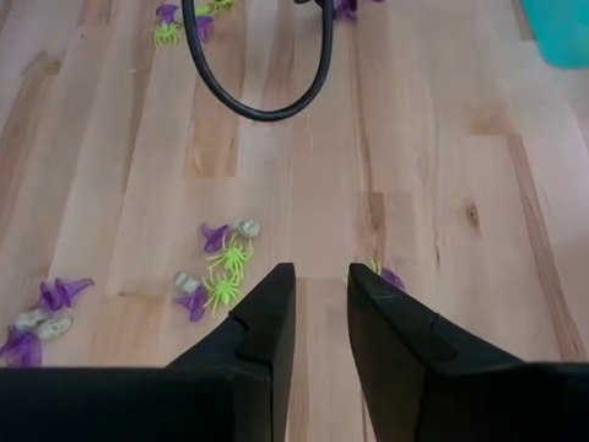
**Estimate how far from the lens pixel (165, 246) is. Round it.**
29 centimetres.

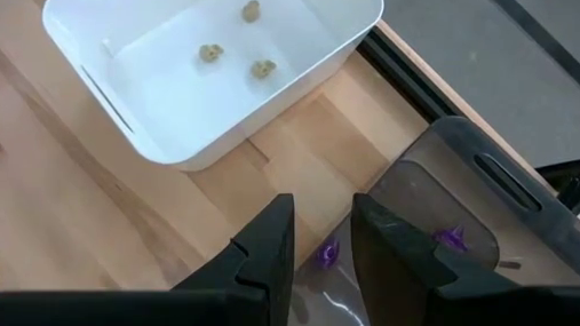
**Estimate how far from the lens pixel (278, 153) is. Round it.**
30 centimetres.

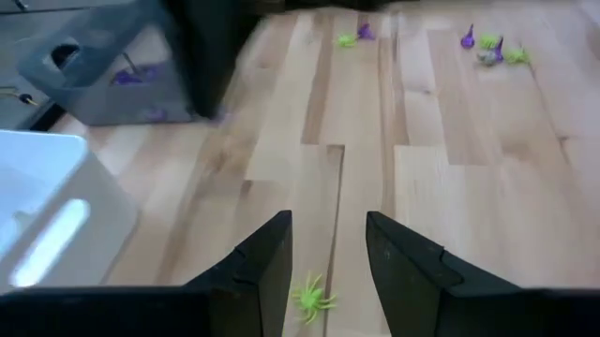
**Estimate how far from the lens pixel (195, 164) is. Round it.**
30 centimetres.

